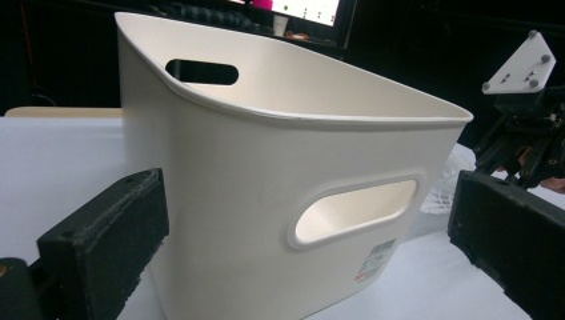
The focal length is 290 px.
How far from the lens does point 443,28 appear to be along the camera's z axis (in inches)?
55.63

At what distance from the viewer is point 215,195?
0.370 ft

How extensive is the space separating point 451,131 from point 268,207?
4.53 inches

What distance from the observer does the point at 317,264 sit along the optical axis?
167mm

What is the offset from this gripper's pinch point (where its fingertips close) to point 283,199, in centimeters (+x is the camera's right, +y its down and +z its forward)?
(-0.9, 0.9, 0.9)

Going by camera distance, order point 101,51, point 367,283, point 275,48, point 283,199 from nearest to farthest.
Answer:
point 283,199 < point 367,283 < point 275,48 < point 101,51

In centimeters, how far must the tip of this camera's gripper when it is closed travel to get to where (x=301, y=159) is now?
0.8

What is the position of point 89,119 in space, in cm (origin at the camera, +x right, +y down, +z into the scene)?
(-27.4, -5.8, 40.8)

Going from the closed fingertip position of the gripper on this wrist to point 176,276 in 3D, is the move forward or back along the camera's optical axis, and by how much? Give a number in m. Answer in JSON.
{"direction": "forward", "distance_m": 0.027}

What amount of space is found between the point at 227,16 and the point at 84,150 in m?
1.10

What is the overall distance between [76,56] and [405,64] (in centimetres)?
172.0

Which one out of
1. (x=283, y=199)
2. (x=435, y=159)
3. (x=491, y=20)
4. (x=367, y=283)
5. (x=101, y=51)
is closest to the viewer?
(x=283, y=199)

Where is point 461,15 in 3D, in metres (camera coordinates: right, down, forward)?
(0.835, -0.676, 1.338)

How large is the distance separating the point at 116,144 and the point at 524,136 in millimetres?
471

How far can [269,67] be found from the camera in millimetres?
356

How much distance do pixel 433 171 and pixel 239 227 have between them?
12.9cm

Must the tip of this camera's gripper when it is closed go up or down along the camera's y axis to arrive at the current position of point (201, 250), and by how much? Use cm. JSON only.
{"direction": "down", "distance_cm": 3.2}

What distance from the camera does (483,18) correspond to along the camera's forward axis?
49.49 inches

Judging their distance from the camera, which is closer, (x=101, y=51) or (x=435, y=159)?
(x=435, y=159)

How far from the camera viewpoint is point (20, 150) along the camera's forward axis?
31.3cm

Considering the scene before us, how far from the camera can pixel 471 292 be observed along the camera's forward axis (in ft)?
0.85

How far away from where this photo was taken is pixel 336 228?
297mm

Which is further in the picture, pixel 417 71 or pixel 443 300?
pixel 417 71

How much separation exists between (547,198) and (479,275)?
339 millimetres

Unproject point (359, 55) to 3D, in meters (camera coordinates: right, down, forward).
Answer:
(0.459, -0.631, 1.736)

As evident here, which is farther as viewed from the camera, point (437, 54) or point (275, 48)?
point (437, 54)

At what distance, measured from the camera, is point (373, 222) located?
175mm
